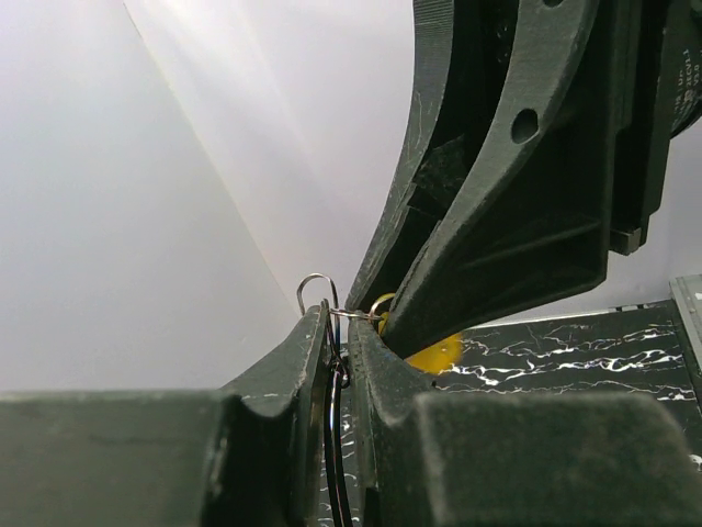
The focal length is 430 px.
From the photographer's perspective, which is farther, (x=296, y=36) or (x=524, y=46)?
(x=296, y=36)

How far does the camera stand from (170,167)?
0.82m

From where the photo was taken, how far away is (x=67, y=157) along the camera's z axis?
0.67m

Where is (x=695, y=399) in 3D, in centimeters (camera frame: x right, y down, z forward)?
(40.9, 15.4, 49.3)

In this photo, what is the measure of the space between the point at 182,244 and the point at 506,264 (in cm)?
78.0

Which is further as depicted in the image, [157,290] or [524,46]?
[157,290]

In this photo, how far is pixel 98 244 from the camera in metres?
0.69

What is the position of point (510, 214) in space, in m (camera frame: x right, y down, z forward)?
(0.050, -0.015, 0.127)

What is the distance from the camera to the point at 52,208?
641mm

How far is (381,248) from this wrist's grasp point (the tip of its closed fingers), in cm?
2.9

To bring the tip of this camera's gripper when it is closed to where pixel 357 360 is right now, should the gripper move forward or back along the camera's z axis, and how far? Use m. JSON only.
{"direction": "back", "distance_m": 0.039}

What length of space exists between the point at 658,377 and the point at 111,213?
2.754ft

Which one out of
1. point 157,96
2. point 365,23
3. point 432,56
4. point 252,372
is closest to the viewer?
point 252,372

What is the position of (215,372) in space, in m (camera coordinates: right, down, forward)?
(-0.251, 0.209, 0.844)

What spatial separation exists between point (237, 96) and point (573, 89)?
75.5 cm

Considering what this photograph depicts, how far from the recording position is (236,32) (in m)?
0.70

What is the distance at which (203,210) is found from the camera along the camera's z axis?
872 mm

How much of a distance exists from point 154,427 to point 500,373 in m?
0.70

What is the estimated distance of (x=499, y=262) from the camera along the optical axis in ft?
0.44

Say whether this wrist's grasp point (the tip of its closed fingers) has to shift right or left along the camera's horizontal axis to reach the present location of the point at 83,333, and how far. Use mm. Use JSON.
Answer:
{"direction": "left", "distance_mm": 399}

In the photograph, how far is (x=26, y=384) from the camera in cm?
58.9

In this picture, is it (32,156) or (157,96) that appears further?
(157,96)

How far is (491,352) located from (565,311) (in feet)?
0.48

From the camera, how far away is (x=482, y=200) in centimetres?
11.7

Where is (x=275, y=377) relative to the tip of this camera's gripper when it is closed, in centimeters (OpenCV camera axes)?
(-1.2, 0.3, -6.2)

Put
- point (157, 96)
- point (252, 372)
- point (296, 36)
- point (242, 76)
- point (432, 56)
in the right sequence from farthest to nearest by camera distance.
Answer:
1. point (157, 96)
2. point (242, 76)
3. point (296, 36)
4. point (432, 56)
5. point (252, 372)

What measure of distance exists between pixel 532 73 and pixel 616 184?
0.06m
